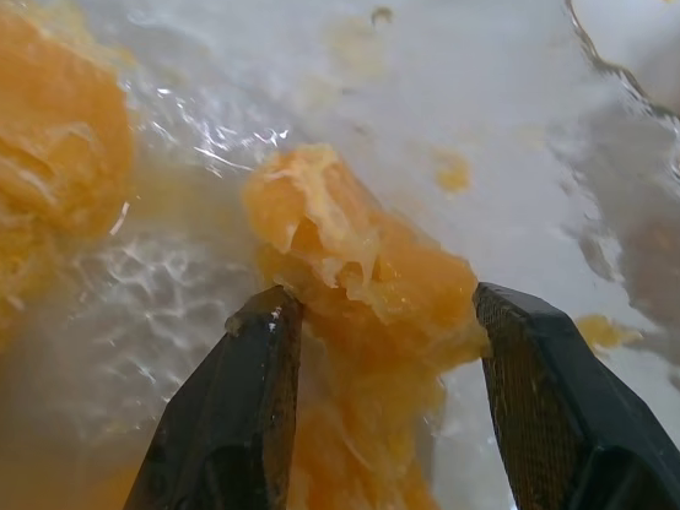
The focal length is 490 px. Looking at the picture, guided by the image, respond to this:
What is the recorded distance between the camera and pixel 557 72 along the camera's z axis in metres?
0.143

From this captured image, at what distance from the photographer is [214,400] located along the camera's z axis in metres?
0.066

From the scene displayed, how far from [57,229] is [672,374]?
0.499 ft

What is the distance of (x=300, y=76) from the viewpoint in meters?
0.127

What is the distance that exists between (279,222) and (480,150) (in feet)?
0.227

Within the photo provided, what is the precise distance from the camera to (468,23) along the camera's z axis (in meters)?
0.140

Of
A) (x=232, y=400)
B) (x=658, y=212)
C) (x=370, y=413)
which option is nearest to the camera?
(x=232, y=400)

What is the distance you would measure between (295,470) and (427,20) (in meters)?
0.123

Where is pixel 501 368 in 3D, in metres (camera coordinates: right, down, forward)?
(0.029, 0.020, 0.085)

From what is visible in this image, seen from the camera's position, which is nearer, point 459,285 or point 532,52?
point 459,285

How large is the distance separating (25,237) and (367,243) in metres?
0.063

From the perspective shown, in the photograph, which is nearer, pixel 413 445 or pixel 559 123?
pixel 413 445

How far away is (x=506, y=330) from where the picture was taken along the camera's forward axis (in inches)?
3.23

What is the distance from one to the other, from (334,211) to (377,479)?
0.171 feet

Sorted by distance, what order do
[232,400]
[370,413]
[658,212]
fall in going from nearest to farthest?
[232,400] < [370,413] < [658,212]

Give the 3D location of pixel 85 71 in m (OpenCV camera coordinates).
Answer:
(-0.050, -0.036, 0.094)

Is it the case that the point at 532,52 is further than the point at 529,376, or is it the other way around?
the point at 532,52

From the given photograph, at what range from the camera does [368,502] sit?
9.0 centimetres

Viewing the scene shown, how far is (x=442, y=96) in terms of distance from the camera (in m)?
0.135

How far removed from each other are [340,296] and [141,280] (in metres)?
0.046

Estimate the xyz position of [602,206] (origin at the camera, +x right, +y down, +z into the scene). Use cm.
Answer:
(7.5, -1.4, 13.6)

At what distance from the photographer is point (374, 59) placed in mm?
133

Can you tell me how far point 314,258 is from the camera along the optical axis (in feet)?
0.291
